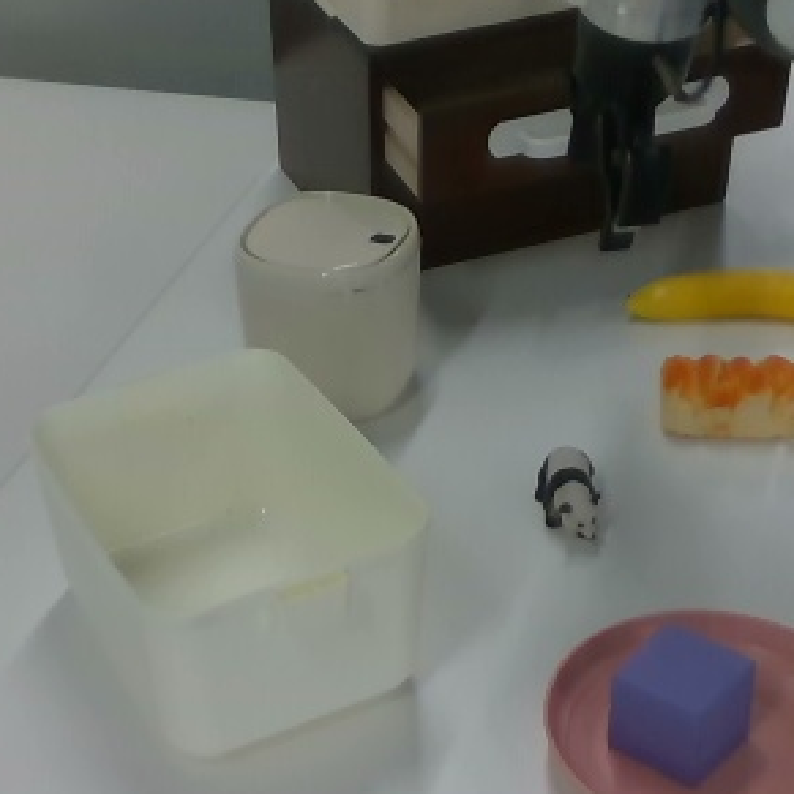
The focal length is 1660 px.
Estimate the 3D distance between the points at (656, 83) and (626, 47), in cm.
3.5
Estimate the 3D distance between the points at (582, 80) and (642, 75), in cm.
4.2
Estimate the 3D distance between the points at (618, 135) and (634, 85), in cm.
4.3
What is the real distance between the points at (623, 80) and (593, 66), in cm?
2.1
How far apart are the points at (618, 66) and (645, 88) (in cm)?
2.5
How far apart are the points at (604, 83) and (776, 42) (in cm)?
16.9
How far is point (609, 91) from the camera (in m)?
1.054
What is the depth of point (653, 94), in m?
1.053
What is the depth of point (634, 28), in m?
1.004
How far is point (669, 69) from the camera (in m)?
1.040
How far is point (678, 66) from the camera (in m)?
1.043
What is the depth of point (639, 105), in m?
1.058
